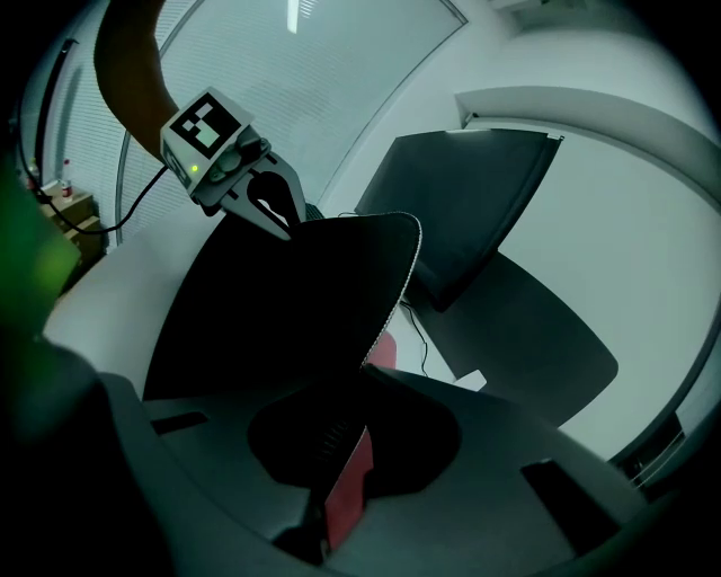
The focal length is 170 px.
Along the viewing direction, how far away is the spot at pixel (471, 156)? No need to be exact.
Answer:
10 in
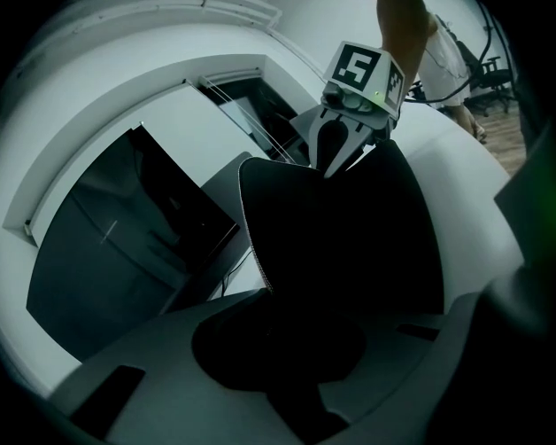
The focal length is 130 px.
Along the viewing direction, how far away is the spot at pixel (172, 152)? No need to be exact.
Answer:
19 in
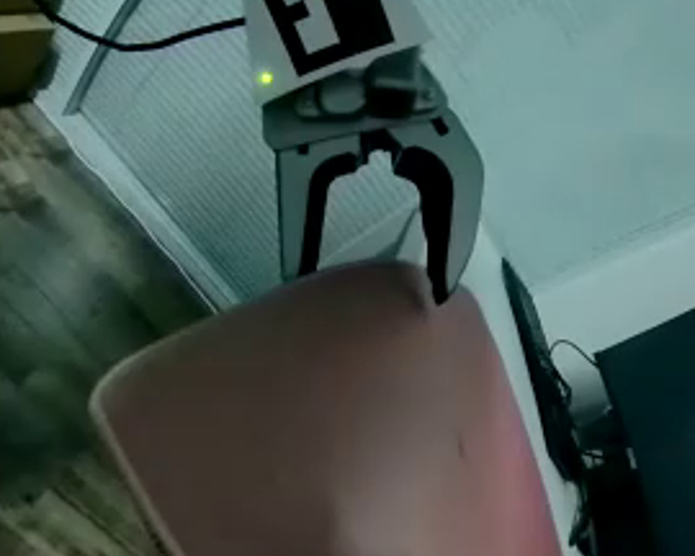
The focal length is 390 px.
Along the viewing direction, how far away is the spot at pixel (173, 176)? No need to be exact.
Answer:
41 in
